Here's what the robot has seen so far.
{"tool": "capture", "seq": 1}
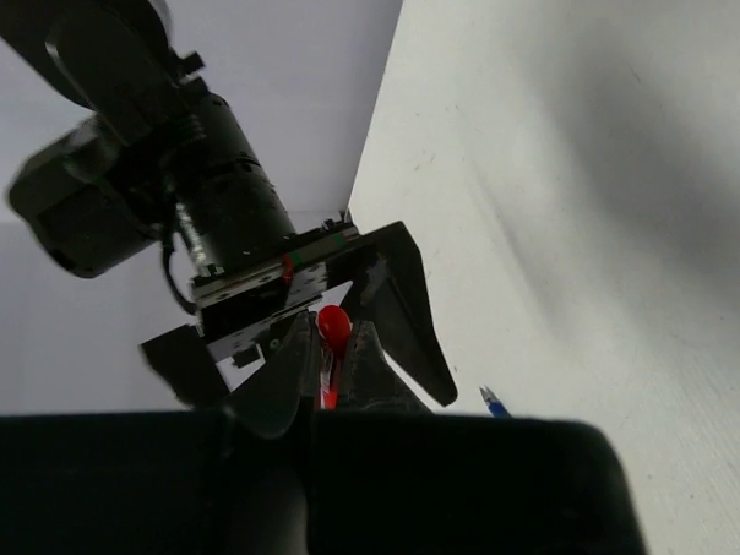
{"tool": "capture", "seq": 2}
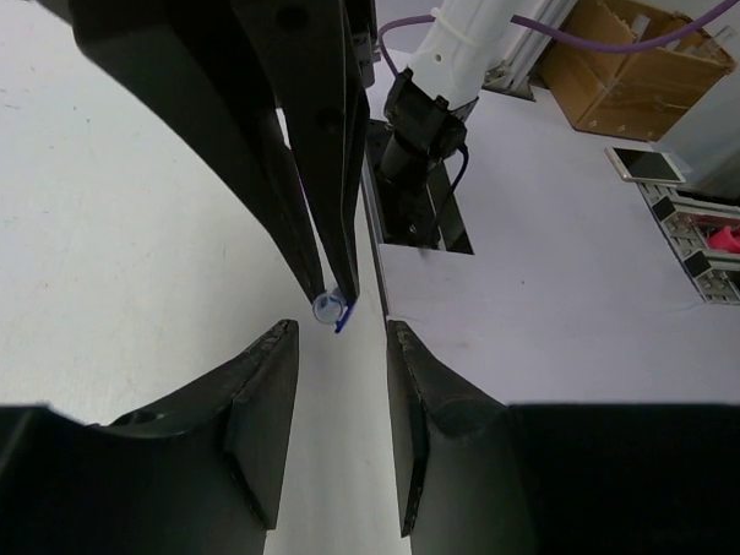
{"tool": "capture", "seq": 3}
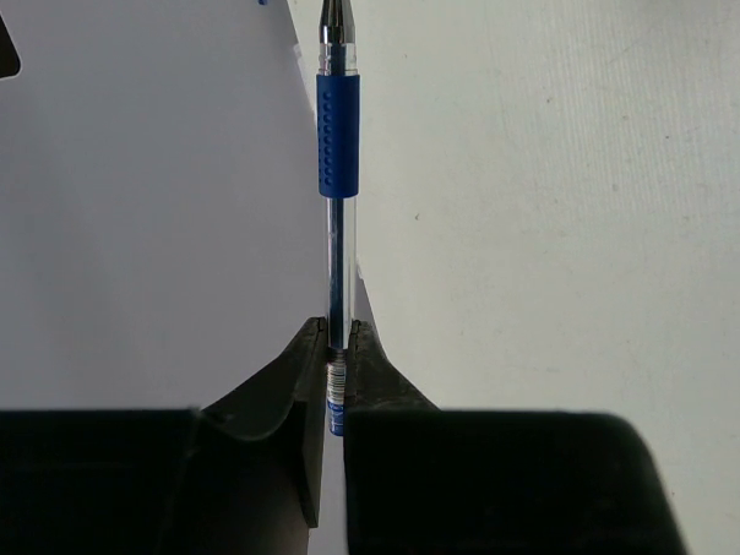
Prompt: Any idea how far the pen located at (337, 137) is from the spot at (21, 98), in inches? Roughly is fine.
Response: 22in

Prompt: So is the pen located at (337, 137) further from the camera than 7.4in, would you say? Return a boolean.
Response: false

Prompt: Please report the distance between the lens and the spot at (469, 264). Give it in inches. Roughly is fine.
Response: 17in

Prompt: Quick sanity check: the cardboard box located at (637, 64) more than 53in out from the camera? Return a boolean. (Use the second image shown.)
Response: false

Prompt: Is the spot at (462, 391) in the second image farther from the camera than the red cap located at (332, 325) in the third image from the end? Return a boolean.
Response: false

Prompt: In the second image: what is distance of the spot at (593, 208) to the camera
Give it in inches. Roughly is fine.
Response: 29in

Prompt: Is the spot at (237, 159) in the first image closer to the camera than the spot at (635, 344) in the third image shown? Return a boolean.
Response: true

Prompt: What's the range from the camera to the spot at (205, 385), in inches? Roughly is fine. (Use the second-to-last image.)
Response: 4in

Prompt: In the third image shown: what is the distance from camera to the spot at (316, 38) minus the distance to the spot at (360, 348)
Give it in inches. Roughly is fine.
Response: 17in

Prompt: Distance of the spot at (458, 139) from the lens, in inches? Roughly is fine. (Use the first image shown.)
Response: 18in

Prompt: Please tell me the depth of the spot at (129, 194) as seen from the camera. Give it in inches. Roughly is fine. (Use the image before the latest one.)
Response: 18in

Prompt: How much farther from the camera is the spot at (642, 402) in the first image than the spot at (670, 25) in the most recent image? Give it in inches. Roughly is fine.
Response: 2in

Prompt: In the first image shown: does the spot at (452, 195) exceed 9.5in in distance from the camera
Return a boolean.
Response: true

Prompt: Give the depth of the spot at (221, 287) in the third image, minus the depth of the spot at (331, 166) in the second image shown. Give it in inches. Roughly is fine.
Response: 18in

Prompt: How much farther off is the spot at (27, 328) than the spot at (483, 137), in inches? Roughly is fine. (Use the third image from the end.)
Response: 11in

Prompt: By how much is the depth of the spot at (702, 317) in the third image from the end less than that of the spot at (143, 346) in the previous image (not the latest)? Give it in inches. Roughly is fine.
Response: 5in

